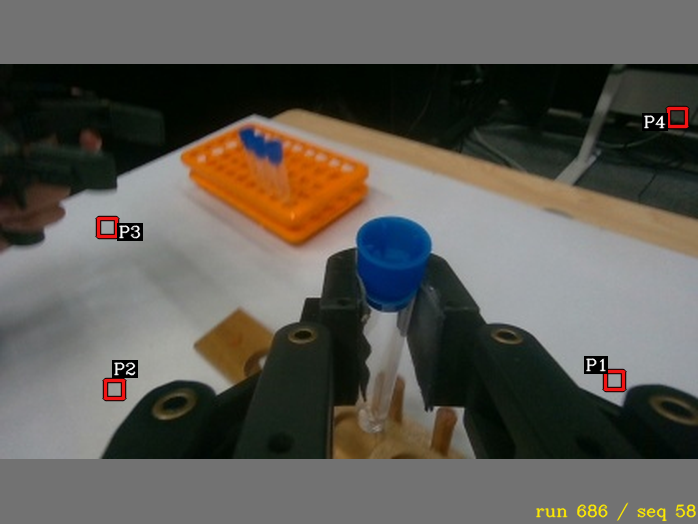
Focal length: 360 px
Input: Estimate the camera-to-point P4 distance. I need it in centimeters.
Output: 127
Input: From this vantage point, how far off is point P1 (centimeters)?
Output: 25
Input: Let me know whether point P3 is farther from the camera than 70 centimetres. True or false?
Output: False.
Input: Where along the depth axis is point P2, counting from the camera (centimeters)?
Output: 29
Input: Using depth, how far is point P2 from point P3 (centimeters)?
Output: 25
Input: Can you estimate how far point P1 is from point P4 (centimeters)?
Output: 154
